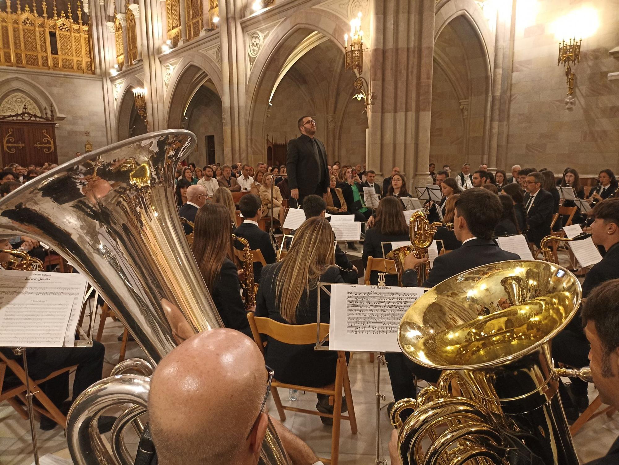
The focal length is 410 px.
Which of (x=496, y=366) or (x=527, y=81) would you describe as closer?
(x=496, y=366)

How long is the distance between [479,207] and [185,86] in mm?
15460

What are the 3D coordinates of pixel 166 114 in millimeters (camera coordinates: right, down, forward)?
(-5644, -4658, 16016)

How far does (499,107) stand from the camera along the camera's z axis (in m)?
11.1

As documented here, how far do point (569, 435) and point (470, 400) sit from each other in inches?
11.7

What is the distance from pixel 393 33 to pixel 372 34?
1.32 ft

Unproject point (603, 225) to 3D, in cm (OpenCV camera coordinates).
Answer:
(176, -4, 244)

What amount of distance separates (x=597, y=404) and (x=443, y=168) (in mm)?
10062

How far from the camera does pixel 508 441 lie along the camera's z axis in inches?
45.8

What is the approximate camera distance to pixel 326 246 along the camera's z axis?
2461 mm

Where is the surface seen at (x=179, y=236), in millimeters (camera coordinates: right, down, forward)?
(-462, 13, 1441)

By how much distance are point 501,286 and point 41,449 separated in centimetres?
271

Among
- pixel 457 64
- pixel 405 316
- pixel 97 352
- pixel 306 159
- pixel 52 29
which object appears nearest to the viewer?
pixel 405 316

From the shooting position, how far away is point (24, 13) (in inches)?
668

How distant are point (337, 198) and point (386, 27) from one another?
3567mm

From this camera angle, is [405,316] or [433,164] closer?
[405,316]

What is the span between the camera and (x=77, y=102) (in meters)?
18.8

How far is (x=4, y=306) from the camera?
6.07 feet

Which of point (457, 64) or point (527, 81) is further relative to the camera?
point (457, 64)

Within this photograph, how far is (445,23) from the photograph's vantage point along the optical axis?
32.4 ft

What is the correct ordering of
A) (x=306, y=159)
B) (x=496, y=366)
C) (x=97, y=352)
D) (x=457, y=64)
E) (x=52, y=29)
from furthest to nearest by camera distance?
(x=52, y=29) → (x=457, y=64) → (x=306, y=159) → (x=97, y=352) → (x=496, y=366)

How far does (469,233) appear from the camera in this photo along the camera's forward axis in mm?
2342

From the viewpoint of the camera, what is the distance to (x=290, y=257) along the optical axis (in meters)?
2.47
